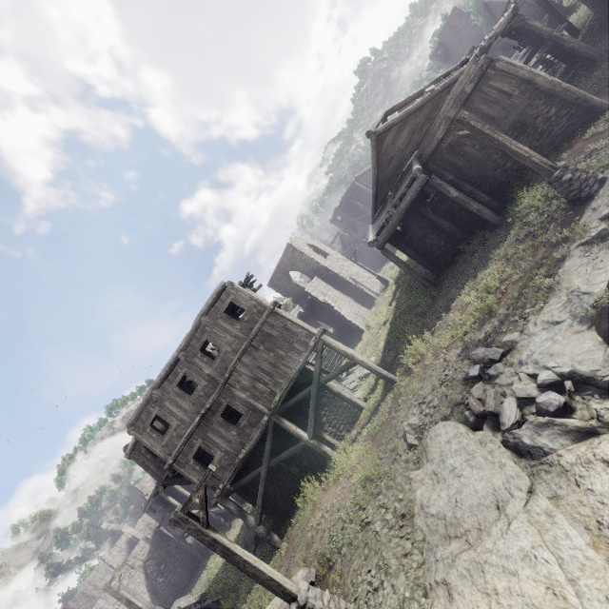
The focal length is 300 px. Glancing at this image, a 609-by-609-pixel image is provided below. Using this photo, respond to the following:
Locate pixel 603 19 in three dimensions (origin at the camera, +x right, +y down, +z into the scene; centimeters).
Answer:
(1769, -1685, 1800)

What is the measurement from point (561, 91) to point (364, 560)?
62.2 ft

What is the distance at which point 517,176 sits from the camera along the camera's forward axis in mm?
15148

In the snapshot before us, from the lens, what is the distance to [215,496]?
14.4 m

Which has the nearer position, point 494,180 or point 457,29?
point 494,180

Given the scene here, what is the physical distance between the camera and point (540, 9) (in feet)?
97.9

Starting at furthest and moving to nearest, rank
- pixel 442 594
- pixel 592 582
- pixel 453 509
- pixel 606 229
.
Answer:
pixel 606 229, pixel 453 509, pixel 442 594, pixel 592 582

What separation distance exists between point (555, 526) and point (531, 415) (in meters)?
2.89

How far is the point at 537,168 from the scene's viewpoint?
995cm

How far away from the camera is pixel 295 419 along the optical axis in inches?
675

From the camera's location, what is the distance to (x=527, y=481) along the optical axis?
224 inches

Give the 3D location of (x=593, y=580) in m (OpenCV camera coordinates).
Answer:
(3.84, 3.67, 4.05)

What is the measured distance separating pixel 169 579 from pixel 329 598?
41597mm

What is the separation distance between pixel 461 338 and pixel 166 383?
45.8ft

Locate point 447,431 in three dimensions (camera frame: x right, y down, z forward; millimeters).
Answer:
(4137, 3670, 8797)

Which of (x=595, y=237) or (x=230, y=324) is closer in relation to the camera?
(x=595, y=237)

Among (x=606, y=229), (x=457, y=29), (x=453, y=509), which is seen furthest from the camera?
(x=457, y=29)

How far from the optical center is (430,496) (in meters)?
8.02

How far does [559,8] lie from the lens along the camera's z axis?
2791 cm

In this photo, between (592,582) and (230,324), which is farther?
(230,324)

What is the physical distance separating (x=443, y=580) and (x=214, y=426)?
11888 millimetres

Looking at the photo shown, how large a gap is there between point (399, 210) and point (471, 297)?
6.17m

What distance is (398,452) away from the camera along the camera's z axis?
1110cm
